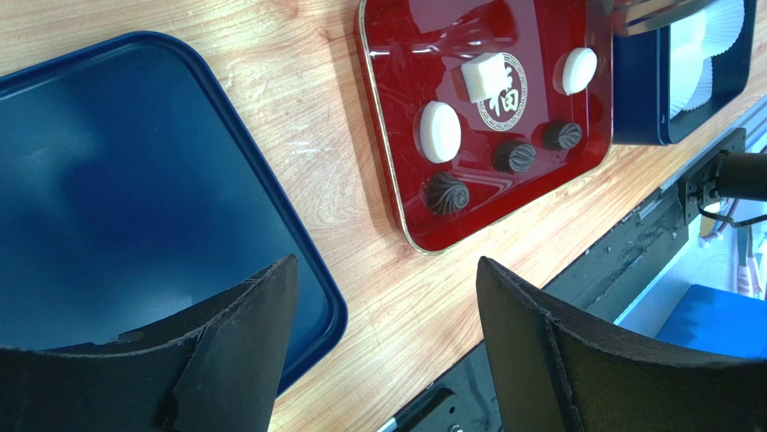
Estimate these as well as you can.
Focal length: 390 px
Along the approach vector, what's the offset from the TCP to the blue box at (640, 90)?
8.4 in
How far off are the gripper fingertips from the white cube?
6.6 in
Is the gap between the fingertips and the blue lid smaller than 10 in? Write 1 for yes and 0 for no.
1
Gripper needs to go left or right to reach the blue box?
Right
